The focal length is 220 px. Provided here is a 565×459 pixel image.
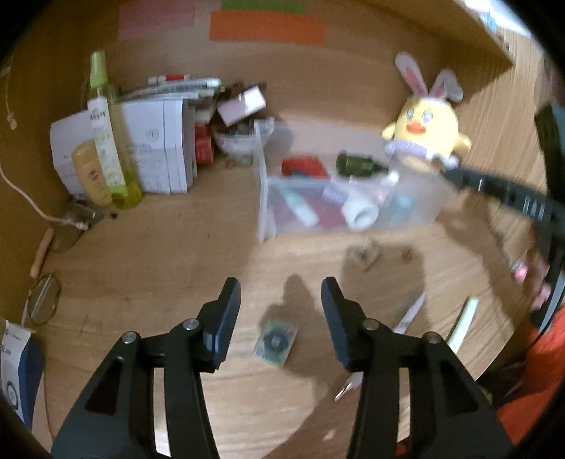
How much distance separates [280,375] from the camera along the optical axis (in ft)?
0.449

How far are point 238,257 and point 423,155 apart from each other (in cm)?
36.7

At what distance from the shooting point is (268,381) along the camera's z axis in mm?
133

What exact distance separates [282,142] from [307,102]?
14.6 cm

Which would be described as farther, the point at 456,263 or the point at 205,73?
the point at 205,73

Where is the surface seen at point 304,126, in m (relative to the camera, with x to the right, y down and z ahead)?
(0.033, -0.151, 0.296)

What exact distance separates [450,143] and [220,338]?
1.582ft

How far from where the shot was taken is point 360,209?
8.80 inches

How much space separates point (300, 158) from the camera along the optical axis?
0.307 meters

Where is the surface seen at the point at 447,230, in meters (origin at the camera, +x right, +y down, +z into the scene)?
(0.271, 0.003, 0.281)

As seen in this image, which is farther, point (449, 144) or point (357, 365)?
point (449, 144)

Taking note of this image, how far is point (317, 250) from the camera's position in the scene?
23.1 centimetres

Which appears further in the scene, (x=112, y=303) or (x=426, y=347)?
(x=112, y=303)

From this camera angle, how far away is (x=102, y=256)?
0.188 m

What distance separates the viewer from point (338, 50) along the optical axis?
0.996ft

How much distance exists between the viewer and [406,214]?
0.794 ft

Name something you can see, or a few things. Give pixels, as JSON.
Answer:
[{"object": "dark ring", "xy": [276, 341]}]

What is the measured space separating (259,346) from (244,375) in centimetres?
2.8
